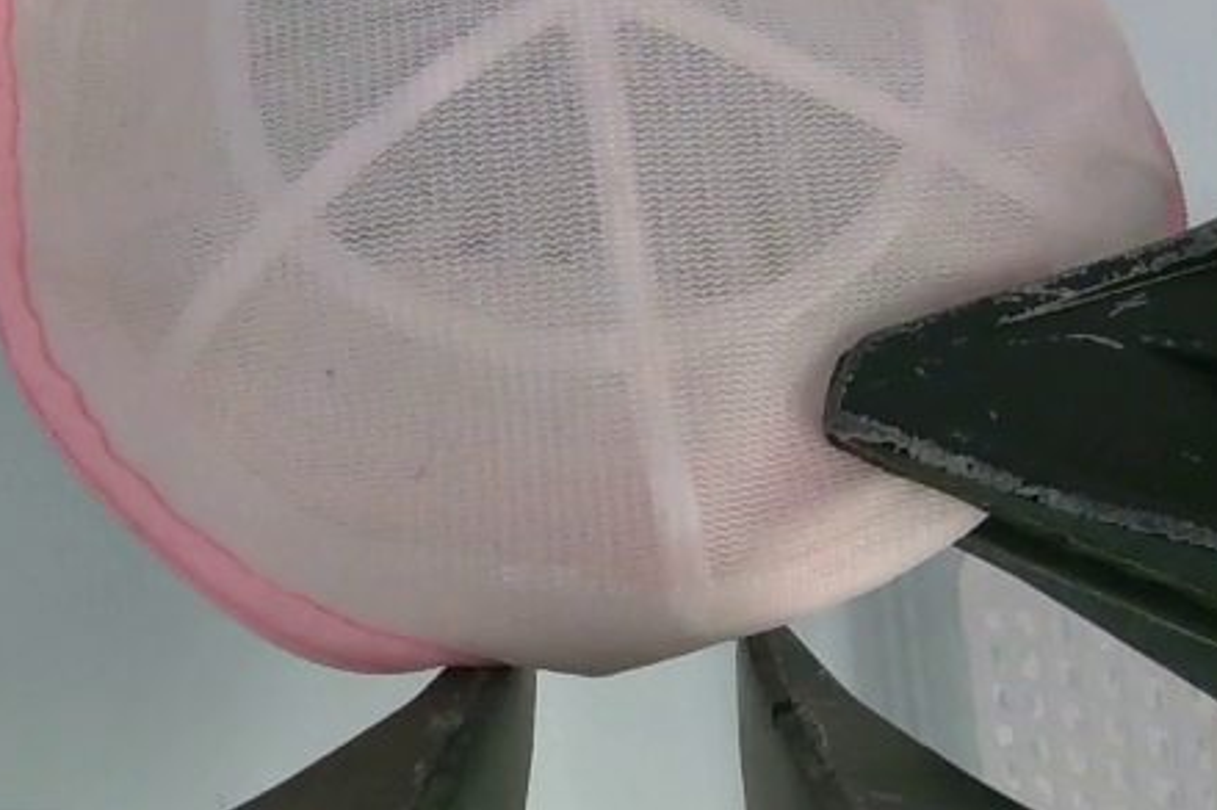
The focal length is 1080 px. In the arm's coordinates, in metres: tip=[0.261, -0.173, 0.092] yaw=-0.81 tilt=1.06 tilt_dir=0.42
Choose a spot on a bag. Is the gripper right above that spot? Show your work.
Bag: pixel (554, 255)
Going straight down, the gripper lands at: (440, 633)
Offset right in the picture ≈ -0.031 m (measured in the arm's xy plane; from this camera angle, the point appears right of the landing spot)
Offset up in the picture ≈ 0.039 m
Picture right, in the arm's axes = (cos(yaw), sin(yaw)) = (cos(-0.81), sin(-0.81)) = (0.689, -0.724)
Picture up, in the arm's axes = (-sin(yaw), cos(yaw)) = (0.724, 0.689)
Move = offset right × picture right + offset up × picture up = -0.031 × (0.689, -0.724) + 0.039 × (0.724, 0.689) = (0.007, 0.049) m
New position = tip + move = (0.261, -0.173) + (0.007, 0.049) = (0.268, -0.124) m
Length of the move = √(0.007² + 0.049²) = 0.049 m
Lined up (within 0.02 m)? 0.049 ≥ 0.02, so no
